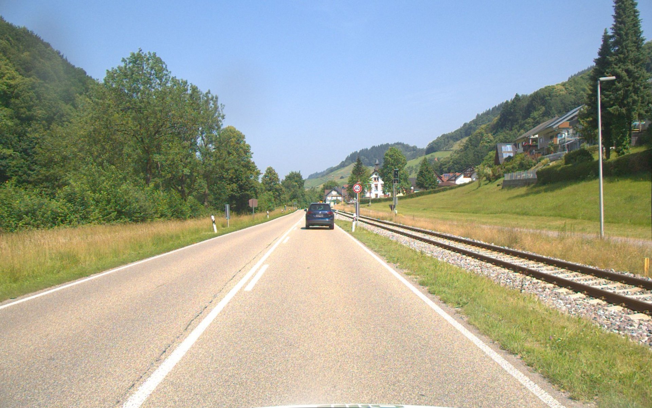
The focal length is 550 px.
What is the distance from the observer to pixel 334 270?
13346mm

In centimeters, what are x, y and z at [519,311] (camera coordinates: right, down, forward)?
(274, 154, 798)

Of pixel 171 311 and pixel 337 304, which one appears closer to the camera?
pixel 171 311

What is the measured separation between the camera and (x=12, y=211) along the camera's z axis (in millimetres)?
34575

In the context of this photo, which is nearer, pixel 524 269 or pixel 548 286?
pixel 548 286

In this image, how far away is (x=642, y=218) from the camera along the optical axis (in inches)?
1326

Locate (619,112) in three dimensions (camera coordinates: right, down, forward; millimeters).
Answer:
(28953, -8426, 55089)

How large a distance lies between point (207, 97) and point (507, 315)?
250 ft

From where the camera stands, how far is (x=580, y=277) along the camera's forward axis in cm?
1348

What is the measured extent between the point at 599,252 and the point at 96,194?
38291 millimetres

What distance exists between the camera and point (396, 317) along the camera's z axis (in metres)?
7.78

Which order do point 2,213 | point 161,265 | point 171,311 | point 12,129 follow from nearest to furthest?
point 171,311
point 161,265
point 2,213
point 12,129

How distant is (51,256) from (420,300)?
9609 mm

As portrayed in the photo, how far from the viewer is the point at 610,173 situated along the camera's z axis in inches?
2206

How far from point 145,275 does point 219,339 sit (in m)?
6.78

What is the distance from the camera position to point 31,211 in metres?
36.4

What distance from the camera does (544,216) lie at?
146 feet

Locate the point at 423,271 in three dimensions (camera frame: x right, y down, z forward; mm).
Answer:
(2182, 1606, 13028)

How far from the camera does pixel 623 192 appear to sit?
4462 cm

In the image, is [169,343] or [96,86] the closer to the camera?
[169,343]

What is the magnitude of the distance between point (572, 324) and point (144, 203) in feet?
149

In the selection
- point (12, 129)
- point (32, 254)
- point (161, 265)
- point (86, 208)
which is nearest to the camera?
point (32, 254)

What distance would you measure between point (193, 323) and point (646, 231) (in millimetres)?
28724
